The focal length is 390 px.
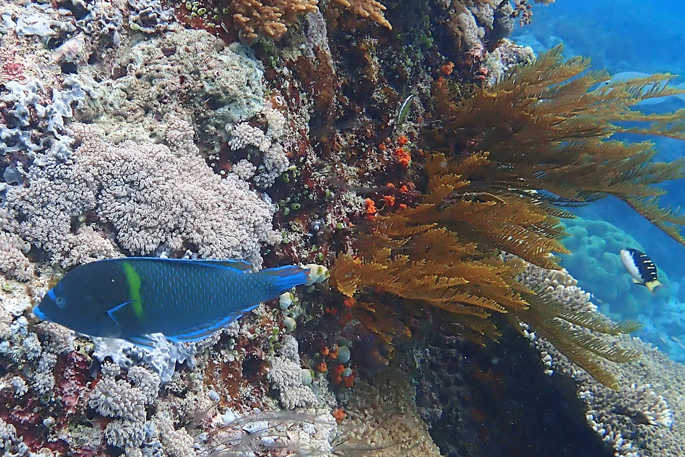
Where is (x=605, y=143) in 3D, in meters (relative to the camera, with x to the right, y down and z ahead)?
(2.76, -0.90, 4.11)

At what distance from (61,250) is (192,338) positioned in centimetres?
123

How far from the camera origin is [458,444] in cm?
444

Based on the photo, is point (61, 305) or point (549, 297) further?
point (549, 297)

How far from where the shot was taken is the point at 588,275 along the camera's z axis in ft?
42.6

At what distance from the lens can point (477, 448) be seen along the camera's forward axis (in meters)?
4.46

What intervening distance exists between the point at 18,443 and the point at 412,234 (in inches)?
109

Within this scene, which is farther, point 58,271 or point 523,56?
point 523,56

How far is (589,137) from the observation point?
4072 mm

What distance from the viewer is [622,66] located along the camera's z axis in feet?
72.7

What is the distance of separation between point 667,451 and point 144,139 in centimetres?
585

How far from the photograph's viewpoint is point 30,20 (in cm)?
249

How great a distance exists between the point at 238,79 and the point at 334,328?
2.06m

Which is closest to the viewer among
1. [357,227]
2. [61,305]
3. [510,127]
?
[61,305]

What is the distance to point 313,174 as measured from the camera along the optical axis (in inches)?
123

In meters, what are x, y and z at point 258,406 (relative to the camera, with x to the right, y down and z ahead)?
(-0.56, 1.19, 2.62)

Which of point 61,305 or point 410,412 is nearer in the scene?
point 61,305

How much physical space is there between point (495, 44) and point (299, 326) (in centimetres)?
557

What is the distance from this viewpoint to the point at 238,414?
247 centimetres

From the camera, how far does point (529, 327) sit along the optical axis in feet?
13.8

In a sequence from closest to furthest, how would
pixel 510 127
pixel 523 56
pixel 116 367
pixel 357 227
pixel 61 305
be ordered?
pixel 61 305
pixel 116 367
pixel 357 227
pixel 510 127
pixel 523 56

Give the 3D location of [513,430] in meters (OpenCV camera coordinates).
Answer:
(1.95, 2.31, 4.50)

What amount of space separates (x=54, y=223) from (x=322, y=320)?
6.48 ft
